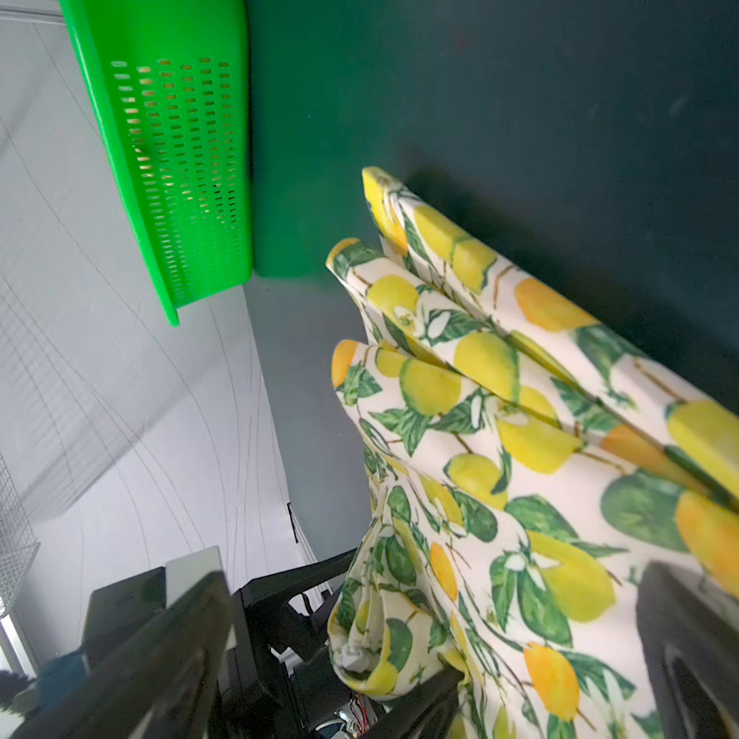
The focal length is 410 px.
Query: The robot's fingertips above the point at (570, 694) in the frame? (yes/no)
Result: yes
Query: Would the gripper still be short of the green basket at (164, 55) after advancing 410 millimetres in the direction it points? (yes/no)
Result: no
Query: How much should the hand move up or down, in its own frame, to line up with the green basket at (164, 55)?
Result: 130 millimetres up
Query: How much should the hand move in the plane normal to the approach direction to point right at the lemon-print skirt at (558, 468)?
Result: 32 millimetres to the right, 21 millimetres up
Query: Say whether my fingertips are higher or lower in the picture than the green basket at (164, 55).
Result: lower
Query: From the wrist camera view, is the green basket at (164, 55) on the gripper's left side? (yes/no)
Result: yes
